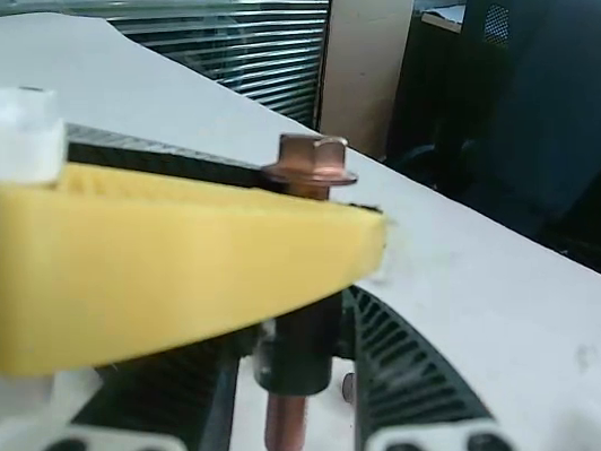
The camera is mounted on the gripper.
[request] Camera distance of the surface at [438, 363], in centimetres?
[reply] 9.9 centimetres
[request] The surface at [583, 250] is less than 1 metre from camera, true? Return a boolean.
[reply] true
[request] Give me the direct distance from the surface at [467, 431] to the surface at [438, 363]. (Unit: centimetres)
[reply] 1.9 centimetres
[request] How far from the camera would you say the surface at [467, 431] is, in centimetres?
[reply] 8.1 centimetres
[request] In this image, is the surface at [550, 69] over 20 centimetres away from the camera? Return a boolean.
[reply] true
